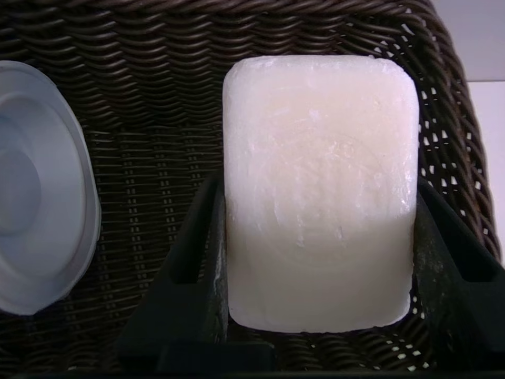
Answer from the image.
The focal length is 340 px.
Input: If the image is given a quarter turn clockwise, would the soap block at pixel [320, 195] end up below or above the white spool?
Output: below
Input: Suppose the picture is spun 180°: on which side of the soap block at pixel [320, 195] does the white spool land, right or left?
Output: right
